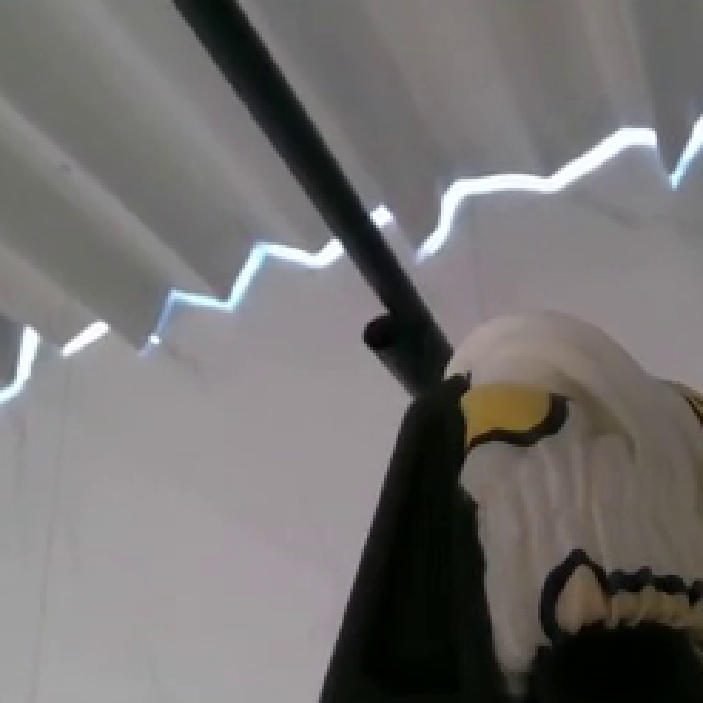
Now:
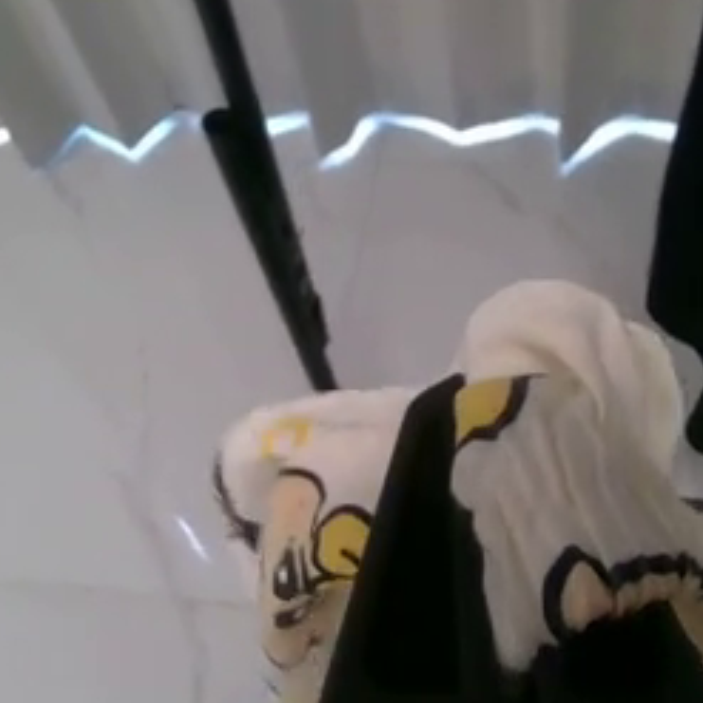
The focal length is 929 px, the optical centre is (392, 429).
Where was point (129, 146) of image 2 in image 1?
[223, 298]
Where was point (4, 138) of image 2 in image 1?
[103, 328]
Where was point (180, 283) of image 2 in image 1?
[320, 417]
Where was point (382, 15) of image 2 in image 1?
[439, 90]
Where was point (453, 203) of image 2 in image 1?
[565, 247]
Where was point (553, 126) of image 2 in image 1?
[648, 137]
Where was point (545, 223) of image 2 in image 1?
[668, 237]
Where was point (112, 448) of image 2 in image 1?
[310, 605]
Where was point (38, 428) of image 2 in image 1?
[232, 605]
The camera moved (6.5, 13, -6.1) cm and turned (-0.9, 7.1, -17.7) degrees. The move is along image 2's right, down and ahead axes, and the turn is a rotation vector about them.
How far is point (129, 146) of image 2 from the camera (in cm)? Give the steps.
Same point in image 1: (223, 298)
Lens distortion: small
Without the rotation = (223, 298) rotated by (0.9, -7.1, 17.7) degrees = (154, 215)
Shift in y = 215 - 146 = 69 px
Pixels from centre = 215 - 429 = -214 px
Depth = (focal length · move down - pixels from centre · move ahead) / shift = (929 · 13 - (-214) · (-6.1)) / 69 = (12077 - 1305.4) / 69 = 10771.6 / 69 = 156.1 cm
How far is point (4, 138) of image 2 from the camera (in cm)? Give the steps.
Same point in image 1: (103, 328)
Lens distortion: small
Without the rotation = (103, 328) rotated by (0.9, -7.1, 17.7) degrees = (22, 203)
Shift in y = 203 - 138 = 65 px
Pixels from centre = 203 - 429 = -226 px
Depth = (focal length · move down - pixels from centre · move ahead) / shift = (929 · 13 - (-226) · (-6.1)) / 65 = (12077 - 1378.6) / 65 = 10698.4 / 65 = 164.6 cm
